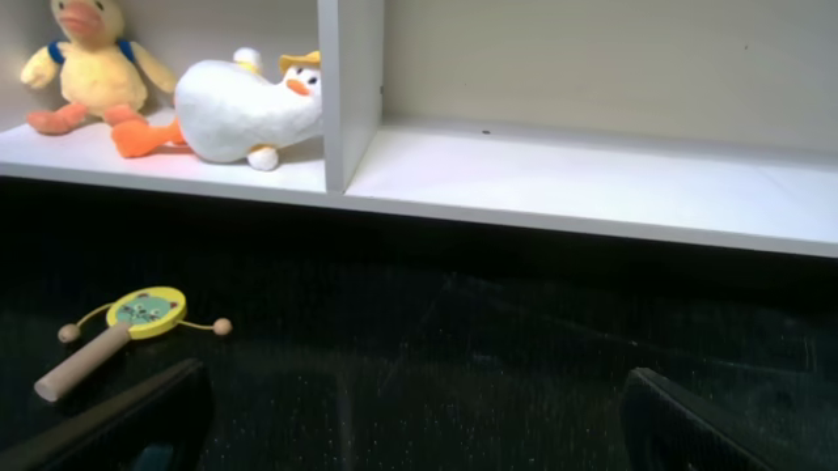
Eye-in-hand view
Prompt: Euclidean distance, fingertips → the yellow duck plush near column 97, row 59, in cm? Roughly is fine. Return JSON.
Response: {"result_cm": 44}

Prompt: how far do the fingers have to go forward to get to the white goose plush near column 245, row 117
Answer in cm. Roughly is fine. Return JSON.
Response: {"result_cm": 25}

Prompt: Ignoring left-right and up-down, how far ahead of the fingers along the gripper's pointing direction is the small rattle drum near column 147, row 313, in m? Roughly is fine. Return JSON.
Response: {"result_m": 0.17}

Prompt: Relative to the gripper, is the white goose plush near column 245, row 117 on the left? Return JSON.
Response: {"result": true}

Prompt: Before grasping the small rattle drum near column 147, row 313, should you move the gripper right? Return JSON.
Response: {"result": false}

